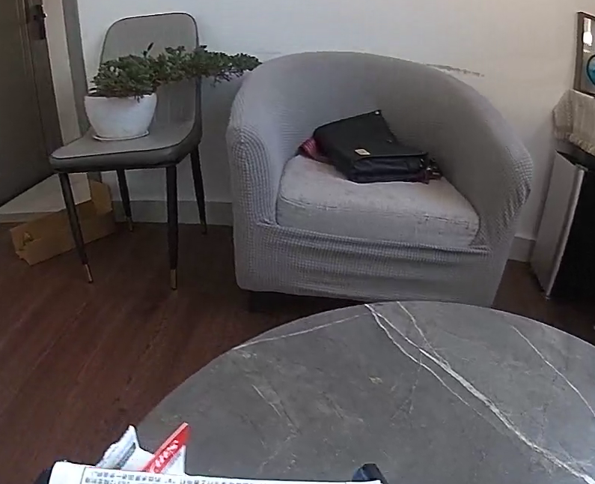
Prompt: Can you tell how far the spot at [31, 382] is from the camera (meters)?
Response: I'd say 0.938 m.

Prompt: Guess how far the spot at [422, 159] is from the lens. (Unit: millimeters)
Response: Close to 1194 mm.

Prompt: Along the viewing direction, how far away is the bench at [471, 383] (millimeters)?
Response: Its depth is about 299 mm.

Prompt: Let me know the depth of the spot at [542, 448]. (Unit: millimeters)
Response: Maybe 246 mm.

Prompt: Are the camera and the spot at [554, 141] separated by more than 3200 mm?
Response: no

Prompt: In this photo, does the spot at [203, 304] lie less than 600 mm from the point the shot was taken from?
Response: no

